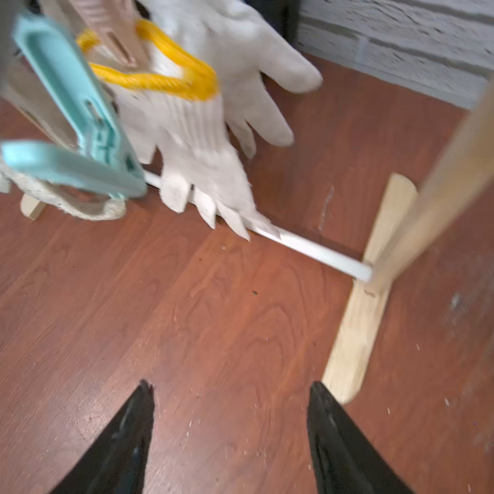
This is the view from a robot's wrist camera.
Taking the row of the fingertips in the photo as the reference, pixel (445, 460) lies below it.
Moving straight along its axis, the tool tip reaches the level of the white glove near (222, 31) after 13.7cm.
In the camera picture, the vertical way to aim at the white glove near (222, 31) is up.
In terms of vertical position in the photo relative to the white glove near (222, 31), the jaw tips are further down.
